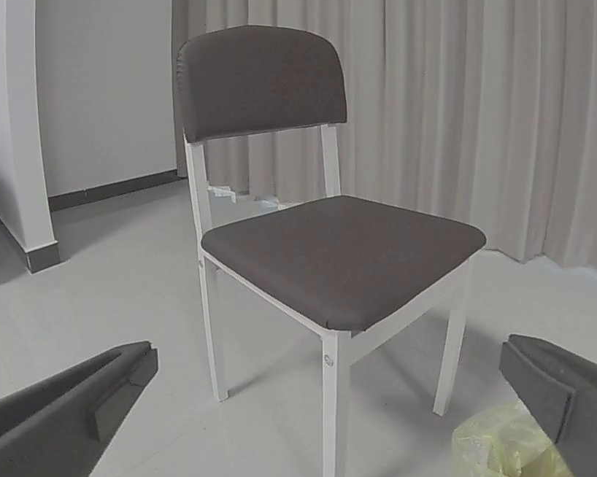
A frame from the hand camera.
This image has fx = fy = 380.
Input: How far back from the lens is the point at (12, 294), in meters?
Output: 1.211 meters
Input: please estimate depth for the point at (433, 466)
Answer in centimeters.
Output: 68.2 centimeters
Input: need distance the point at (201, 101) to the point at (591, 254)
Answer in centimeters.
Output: 151.1 centimeters
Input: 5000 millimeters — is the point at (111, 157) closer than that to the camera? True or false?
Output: true
